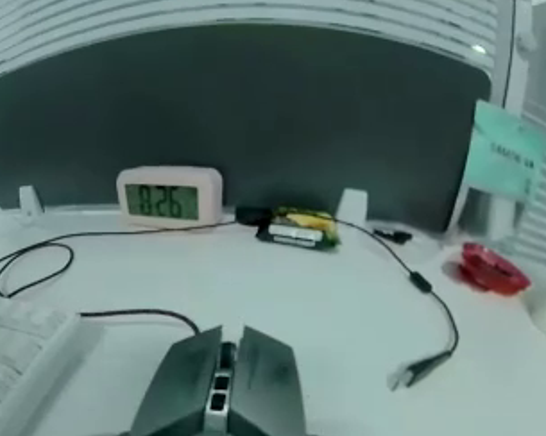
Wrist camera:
Camera distance of the dark wired mouse @ (217, 397)?
8 cm
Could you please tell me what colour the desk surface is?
The desk surface is white.
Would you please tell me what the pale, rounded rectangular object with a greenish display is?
It is a digital clock.
What's the camera's distance to point (88, 208)?
39 cm
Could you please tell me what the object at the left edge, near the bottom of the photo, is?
It appears to be part of a white keyboard.
